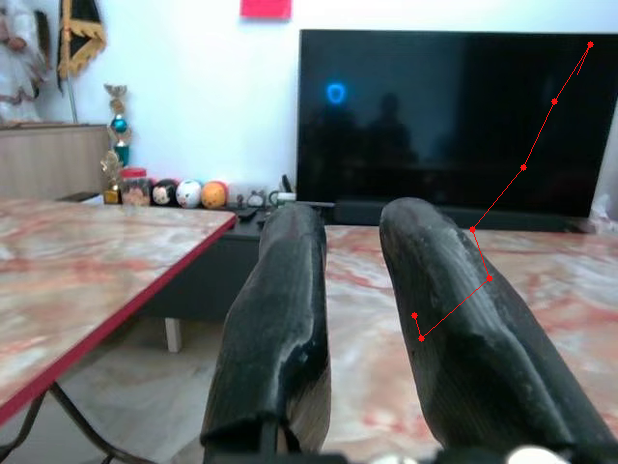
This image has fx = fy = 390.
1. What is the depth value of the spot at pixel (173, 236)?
748 millimeters, roughly.
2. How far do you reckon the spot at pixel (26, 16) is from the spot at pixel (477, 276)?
The distance is about 1882 millimeters.
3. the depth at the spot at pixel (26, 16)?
About 1411 millimeters from the camera.
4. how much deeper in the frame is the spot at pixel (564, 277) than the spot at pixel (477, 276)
I'd say 513 millimeters.
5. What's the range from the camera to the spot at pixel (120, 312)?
474 millimeters.
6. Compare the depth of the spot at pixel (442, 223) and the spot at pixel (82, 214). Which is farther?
The spot at pixel (82, 214) sits farther back.
